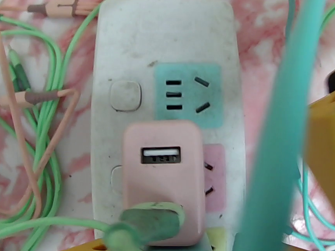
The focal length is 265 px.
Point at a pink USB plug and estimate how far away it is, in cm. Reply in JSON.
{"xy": [164, 179], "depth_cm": 7.7}
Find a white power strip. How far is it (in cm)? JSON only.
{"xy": [165, 32], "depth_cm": 13.6}
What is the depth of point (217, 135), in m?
0.13
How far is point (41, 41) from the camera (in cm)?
16.0
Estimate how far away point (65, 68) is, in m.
0.16
